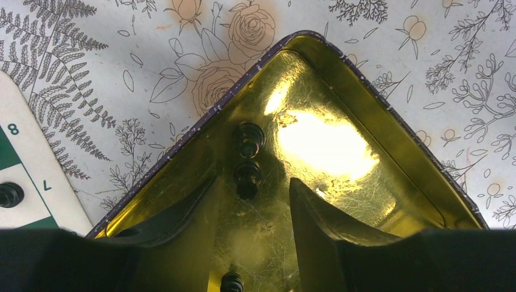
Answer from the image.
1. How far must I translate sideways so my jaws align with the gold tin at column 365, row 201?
right 7.2cm
